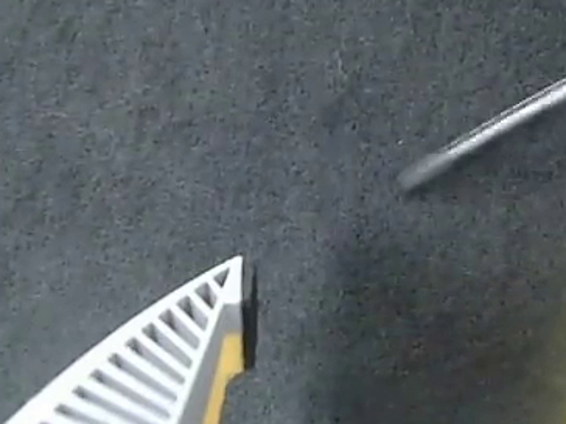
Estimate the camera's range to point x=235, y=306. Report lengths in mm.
Around 111 millimetres.
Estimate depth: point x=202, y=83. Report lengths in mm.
Around 163 millimetres.
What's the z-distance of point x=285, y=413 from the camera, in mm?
Around 148 millimetres.
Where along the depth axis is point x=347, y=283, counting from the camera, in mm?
Around 150 millimetres.
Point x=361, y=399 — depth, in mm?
Around 146 millimetres.
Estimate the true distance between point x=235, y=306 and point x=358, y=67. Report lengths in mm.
Around 70 millimetres.
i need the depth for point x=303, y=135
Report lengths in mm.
Around 157 millimetres.
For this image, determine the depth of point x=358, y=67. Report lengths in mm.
Around 157 millimetres.
